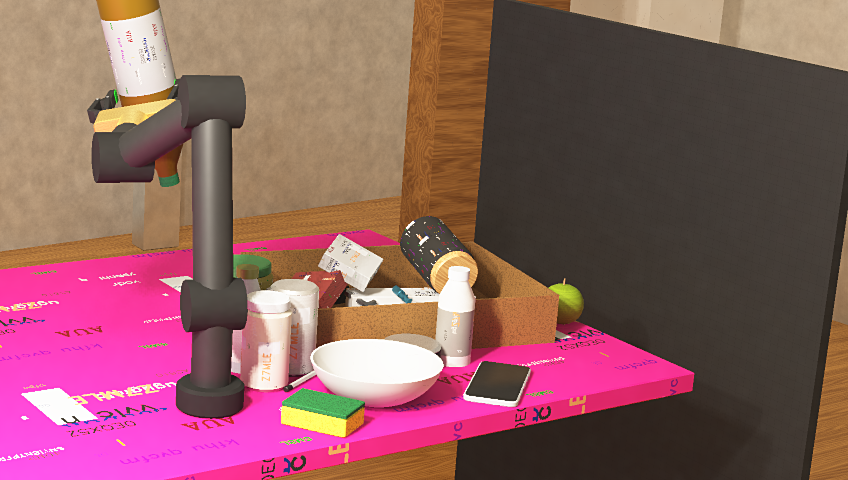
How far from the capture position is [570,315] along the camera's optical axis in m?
2.470

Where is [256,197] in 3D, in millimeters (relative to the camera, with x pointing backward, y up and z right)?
(-5904, 156, -616)

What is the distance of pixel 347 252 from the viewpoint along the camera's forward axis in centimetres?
242.5

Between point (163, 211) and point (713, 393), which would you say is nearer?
point (713, 393)

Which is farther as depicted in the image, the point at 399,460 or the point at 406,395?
the point at 399,460

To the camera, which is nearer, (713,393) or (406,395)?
(406,395)

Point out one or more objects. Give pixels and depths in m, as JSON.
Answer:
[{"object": "bottle", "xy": [456, 318], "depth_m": 2.248}, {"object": "jar", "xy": [266, 342], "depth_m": 2.093}]

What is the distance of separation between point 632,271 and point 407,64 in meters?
3.571

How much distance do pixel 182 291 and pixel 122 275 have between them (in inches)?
23.27

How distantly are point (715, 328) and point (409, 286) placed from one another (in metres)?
0.508

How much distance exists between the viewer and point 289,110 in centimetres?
591.1

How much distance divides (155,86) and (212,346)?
20.23 inches

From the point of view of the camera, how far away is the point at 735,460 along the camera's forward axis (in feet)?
8.621

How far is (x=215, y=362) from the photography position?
201.1 cm

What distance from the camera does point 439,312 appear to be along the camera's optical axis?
2.262 metres

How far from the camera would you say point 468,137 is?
391.4cm

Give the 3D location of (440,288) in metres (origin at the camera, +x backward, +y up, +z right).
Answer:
(-2.436, -0.074, 0.025)

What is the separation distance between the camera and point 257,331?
6.860ft
